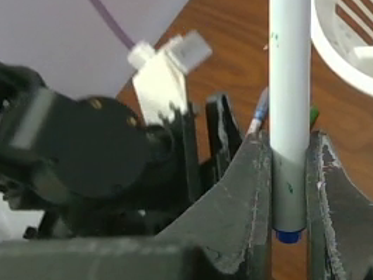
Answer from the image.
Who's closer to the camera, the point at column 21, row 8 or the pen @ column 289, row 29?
The pen @ column 289, row 29
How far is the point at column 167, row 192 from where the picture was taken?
0.408 metres
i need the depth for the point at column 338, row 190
0.104 metres
